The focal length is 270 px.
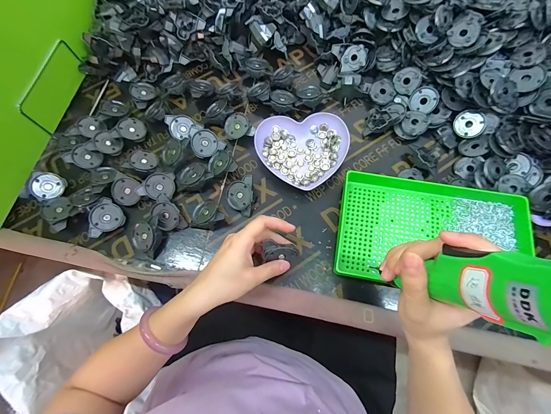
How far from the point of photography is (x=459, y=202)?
0.399m

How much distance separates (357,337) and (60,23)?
2.332 feet

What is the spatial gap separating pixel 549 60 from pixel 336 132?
30.9 cm

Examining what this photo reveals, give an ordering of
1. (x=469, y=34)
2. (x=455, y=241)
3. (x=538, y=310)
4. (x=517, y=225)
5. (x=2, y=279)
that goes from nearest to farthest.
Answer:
(x=538, y=310) → (x=455, y=241) → (x=517, y=225) → (x=469, y=34) → (x=2, y=279)

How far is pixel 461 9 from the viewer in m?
0.428

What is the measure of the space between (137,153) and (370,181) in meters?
0.370

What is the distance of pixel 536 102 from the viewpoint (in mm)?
407

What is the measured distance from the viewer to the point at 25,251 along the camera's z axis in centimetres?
39.6

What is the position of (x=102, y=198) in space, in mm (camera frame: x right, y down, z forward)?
(-264, -13, 415)

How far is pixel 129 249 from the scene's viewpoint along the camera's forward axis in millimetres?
409

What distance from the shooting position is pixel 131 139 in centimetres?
45.8

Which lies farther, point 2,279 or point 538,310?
point 2,279

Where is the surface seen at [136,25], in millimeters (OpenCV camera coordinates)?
(-235, -305, 460)

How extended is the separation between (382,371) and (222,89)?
0.566m

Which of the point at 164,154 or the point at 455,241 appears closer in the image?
the point at 455,241

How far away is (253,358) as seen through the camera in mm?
419

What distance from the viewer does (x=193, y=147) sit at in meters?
0.442

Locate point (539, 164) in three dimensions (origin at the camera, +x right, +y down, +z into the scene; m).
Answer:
(0.385, -0.063, 0.398)

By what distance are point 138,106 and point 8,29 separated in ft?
0.575

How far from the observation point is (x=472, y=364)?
0.887 m

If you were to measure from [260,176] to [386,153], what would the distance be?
0.690 feet

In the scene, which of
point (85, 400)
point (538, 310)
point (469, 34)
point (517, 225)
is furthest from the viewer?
point (469, 34)

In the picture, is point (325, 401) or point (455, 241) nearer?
point (455, 241)
